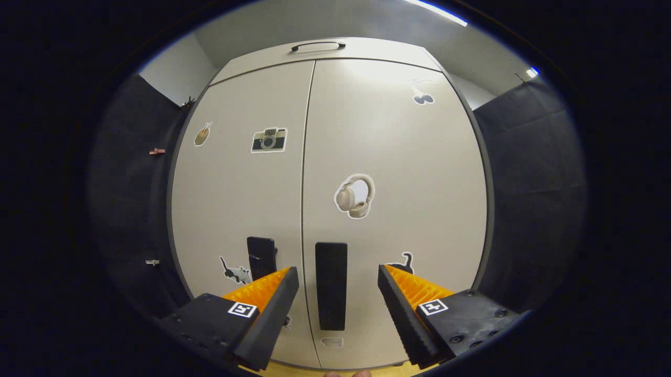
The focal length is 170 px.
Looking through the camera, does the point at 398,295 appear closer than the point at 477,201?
Yes

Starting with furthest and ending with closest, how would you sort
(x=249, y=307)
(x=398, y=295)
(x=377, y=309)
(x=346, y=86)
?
(x=346, y=86)
(x=377, y=309)
(x=398, y=295)
(x=249, y=307)

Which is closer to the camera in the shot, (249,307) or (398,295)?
(249,307)

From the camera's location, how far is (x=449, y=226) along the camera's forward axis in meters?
0.17

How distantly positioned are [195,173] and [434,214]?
335mm

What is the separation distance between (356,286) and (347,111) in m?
0.24

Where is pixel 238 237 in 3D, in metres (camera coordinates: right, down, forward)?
(-0.121, 0.064, 0.175)

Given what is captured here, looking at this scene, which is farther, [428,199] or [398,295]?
[428,199]

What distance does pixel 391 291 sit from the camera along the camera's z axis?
0.10 meters

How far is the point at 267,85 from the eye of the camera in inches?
8.09

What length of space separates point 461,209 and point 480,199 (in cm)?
4.5

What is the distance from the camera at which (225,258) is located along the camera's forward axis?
171 millimetres

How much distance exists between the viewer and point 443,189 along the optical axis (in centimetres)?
17.6

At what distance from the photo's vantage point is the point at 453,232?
0.555 ft

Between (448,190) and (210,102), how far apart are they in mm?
424

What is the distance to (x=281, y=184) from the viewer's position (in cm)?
18.3

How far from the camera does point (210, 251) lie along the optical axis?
0.17 meters

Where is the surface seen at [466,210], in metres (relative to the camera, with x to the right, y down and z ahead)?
(0.171, 0.027, 0.171)

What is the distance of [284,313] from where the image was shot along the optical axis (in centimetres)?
8.7

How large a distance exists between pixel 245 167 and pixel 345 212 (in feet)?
0.45

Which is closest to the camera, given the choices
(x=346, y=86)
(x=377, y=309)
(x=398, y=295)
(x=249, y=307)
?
(x=249, y=307)

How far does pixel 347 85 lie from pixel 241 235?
276mm

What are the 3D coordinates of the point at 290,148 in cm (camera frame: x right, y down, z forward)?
(-5.4, -5.9, 18.8)
